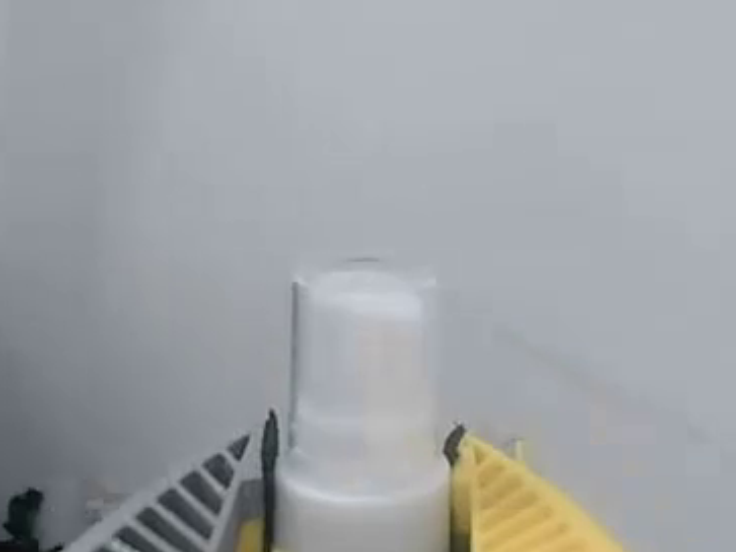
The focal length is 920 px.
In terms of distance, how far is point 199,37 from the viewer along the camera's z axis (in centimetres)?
80.1

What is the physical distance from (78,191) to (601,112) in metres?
0.589

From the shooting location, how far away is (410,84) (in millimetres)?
628

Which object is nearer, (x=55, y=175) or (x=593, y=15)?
(x=593, y=15)

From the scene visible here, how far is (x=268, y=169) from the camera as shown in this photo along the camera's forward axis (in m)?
0.732

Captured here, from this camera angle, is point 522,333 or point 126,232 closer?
point 522,333

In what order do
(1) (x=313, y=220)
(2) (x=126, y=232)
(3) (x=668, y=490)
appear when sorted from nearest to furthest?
(3) (x=668, y=490) → (1) (x=313, y=220) → (2) (x=126, y=232)

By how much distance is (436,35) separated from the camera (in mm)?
614

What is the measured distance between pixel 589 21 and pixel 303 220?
0.873 feet

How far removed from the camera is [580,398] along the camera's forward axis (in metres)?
0.528

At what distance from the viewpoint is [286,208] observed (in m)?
0.715

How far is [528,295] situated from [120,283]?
0.464 meters

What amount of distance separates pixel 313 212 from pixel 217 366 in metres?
0.169

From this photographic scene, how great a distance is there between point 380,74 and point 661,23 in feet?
0.697

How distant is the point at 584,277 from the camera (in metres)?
0.529

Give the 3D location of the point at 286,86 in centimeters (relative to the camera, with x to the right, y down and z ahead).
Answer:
(-6.4, -14.8, 71.9)

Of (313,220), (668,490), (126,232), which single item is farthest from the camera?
(126,232)

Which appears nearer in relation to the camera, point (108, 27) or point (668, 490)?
point (668, 490)

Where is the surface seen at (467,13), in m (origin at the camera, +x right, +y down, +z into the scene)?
(0.064, -0.170, 0.596)

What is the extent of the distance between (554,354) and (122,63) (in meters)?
0.547

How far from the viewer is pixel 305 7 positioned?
70.7cm

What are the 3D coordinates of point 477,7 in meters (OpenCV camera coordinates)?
(0.070, -0.173, 0.591)

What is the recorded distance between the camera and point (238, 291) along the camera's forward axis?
0.754 m
